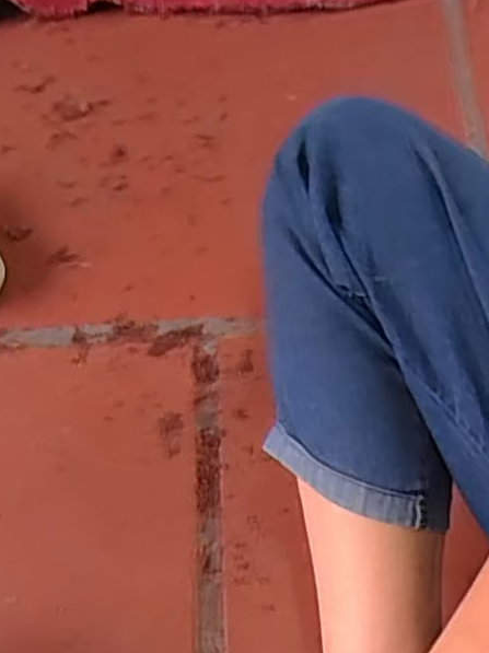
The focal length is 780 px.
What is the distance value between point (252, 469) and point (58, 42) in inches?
17.81

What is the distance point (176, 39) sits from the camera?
75.4 cm

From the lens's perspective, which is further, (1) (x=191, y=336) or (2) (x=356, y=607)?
(1) (x=191, y=336)

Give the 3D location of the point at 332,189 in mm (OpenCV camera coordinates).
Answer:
(47, -72, 421)

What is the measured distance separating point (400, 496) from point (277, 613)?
0.556 feet

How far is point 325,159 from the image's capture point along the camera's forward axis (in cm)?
42.5

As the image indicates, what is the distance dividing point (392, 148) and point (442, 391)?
132mm

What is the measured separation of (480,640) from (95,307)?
0.430 meters

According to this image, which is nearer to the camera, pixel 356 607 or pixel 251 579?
pixel 356 607

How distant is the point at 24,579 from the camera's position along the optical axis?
0.543 meters

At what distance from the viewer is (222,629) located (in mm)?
526

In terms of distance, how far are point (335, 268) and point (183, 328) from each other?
24.0cm

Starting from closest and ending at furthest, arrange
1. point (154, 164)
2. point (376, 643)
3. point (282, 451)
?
point (376, 643)
point (282, 451)
point (154, 164)

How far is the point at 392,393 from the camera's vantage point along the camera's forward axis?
41.6 centimetres

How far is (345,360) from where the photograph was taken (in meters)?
0.418

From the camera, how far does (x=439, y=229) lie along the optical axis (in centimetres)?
40.5

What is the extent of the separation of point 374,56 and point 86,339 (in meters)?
0.386

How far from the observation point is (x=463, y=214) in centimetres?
40.8

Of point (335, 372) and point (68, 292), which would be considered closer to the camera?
point (335, 372)

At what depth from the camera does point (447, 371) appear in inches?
15.78

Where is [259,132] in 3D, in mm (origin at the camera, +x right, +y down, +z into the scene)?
(14, -170, 708)

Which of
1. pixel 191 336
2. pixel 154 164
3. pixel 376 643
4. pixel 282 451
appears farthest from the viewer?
pixel 154 164

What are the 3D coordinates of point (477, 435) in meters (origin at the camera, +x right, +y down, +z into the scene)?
(0.121, 0.057, 0.400)
